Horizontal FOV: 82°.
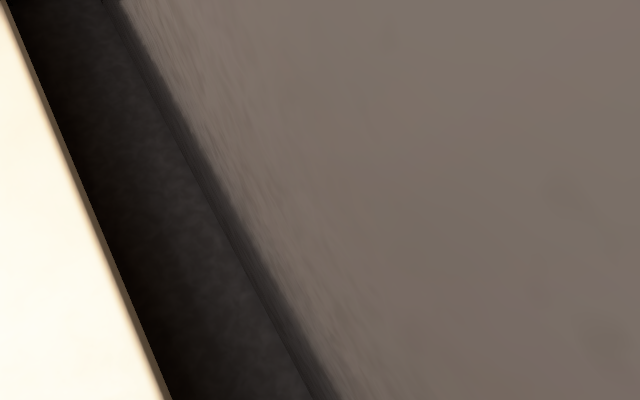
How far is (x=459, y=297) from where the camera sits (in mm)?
178

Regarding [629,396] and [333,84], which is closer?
[629,396]

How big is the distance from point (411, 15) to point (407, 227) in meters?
0.102

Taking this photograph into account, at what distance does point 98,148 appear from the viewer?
1.418m

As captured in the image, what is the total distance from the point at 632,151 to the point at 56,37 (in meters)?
2.062

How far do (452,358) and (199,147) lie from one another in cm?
75.5

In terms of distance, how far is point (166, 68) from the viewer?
2.443ft

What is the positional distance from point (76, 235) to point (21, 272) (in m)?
0.081

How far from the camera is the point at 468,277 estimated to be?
0.165 metres

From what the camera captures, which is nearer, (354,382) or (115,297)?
(354,382)

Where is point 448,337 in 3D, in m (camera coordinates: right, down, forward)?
(0.071, 0.076, 0.205)

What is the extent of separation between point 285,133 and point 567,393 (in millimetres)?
231

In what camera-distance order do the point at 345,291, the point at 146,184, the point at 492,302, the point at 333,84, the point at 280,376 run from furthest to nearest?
the point at 146,184 → the point at 280,376 → the point at 345,291 → the point at 333,84 → the point at 492,302

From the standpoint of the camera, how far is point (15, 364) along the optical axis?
18.79 inches

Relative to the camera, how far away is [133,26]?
0.946m

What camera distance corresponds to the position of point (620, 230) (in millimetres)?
97

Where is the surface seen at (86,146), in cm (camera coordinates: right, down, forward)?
(-88.9, -20.4, 141.4)

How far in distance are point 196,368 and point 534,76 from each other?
1.275 metres

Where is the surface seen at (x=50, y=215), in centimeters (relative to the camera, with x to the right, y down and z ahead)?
(-40.7, 2.3, 56.1)

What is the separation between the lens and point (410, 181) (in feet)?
0.561

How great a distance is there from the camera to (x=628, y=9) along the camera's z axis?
76 mm

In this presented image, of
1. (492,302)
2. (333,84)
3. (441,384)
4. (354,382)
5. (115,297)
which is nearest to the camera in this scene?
(492,302)
